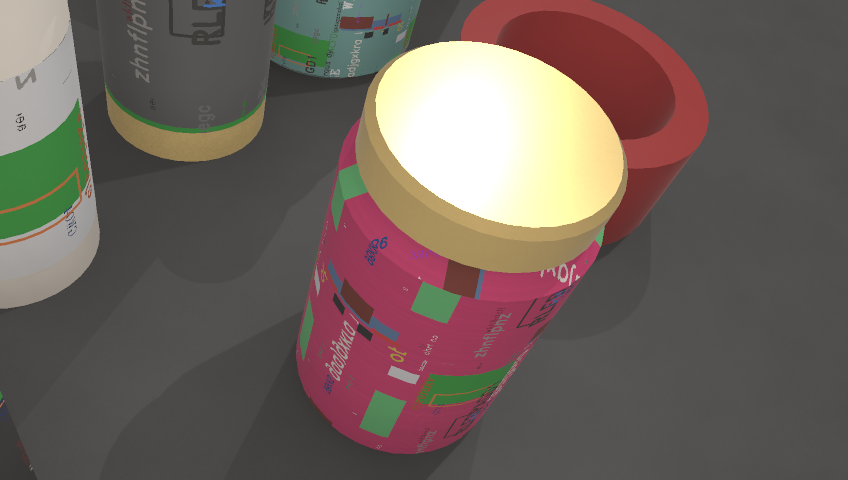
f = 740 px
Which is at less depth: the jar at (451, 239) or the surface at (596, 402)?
jar at (451, 239)
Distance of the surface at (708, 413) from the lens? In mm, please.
268
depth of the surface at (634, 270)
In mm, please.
302
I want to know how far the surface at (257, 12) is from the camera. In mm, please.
243
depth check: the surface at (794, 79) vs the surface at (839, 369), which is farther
surface at (794, 79)
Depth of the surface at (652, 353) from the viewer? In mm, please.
278
